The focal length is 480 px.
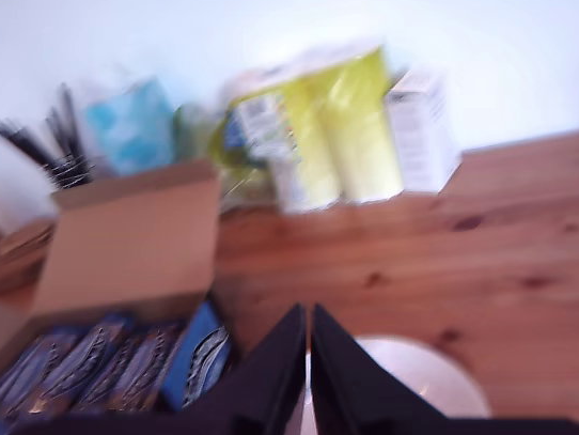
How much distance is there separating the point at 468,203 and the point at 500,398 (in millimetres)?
311

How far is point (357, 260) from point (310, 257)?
7.2cm

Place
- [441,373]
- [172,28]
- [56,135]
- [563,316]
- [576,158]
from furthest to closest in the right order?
[56,135]
[172,28]
[576,158]
[563,316]
[441,373]

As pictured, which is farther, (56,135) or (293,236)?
(56,135)

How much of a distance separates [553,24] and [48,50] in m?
0.776

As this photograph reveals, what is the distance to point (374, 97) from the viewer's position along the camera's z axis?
2.121 ft

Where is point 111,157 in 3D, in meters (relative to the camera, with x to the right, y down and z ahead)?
(-0.288, -0.097, 0.793)

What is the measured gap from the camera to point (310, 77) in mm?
649

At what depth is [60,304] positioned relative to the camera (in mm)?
540

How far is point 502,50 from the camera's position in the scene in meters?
0.666

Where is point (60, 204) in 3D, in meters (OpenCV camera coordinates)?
(-0.289, -0.016, 0.619)

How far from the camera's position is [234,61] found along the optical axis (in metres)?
0.760

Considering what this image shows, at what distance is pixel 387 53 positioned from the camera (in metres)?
0.701

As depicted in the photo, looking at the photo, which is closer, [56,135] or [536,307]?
[536,307]

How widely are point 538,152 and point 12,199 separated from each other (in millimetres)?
1018

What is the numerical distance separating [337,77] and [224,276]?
308 millimetres

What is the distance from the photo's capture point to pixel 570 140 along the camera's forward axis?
687mm

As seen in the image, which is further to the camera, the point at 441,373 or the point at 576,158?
the point at 576,158

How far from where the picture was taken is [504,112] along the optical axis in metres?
0.713

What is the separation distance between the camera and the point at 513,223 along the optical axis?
1.837 ft

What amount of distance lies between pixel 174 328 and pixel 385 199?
36.6cm

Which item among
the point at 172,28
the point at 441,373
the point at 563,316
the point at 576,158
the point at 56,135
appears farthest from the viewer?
the point at 56,135

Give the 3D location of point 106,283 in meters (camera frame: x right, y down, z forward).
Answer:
(-0.199, 0.072, 0.530)
